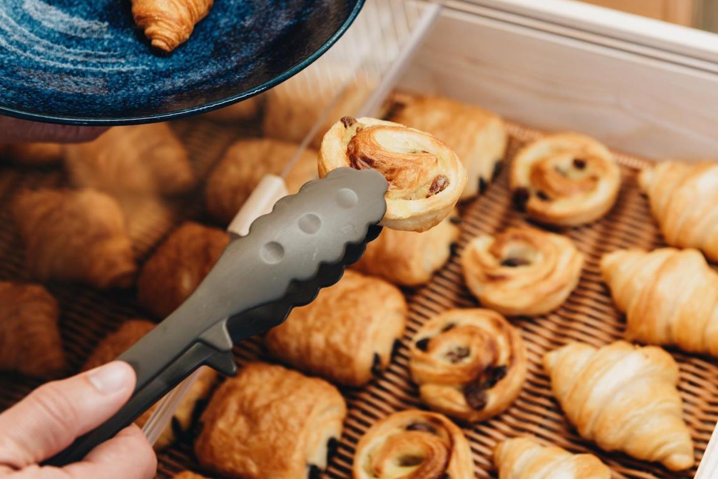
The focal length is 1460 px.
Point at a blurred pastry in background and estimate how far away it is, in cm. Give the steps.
Pixel: (342, 331)
Opposite edges: (275, 357), (406, 305)
Apparent span = √((406 − 275)² + (357 − 305)²) = 141 px
Actual span ≈ 8.7 cm
Distance = focal length × actual span ÷ apparent span = 1460 × 8.7 ÷ 141 = 90.1 cm
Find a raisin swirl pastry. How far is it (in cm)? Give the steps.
Pixel: (400, 165)
Opposite edges: (331, 128), (454, 202)
Apparent span = √((454 − 331)² + (202 − 128)²) = 144 px
Actual span ≈ 6.7 cm
Distance = focal length × actual span ÷ apparent span = 1460 × 6.7 ÷ 144 = 67.9 cm
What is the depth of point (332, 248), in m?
0.61
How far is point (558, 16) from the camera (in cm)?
95.1
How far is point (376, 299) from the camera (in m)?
0.91
